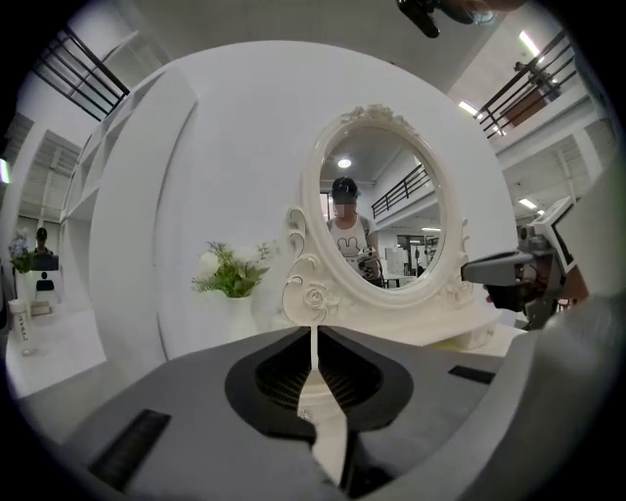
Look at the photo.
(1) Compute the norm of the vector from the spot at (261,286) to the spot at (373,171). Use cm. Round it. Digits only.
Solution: 53
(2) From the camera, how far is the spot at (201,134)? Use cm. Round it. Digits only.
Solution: 44
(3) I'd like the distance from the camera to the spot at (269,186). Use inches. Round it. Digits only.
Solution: 17
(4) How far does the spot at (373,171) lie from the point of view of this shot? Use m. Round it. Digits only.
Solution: 0.47
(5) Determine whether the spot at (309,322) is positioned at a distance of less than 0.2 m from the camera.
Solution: no
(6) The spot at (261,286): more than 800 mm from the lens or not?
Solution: no
